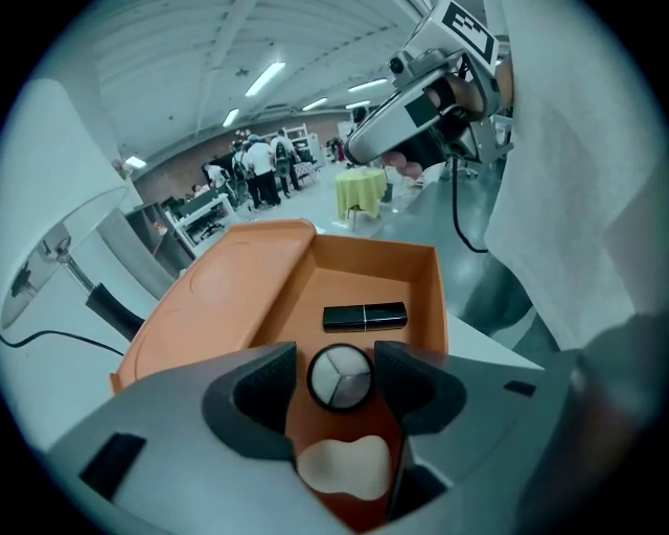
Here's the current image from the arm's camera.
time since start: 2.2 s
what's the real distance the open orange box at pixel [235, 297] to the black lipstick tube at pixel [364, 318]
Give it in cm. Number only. 11.1
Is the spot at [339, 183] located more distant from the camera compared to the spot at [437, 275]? Yes.
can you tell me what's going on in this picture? a gripper is reaching into an open orange box that holds a round compact-like item, a shiny black tube and a pale sponge-like piece, with people standing in the background of a large room.
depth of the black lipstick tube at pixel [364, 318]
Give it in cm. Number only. 13.3
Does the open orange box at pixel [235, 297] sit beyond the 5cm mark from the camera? Yes.
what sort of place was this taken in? a large indoor room, like a workshop or lab
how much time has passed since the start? 2.2 seconds have passed since the start.
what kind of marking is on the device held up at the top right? it has a black and white square marker, like a printed tag.
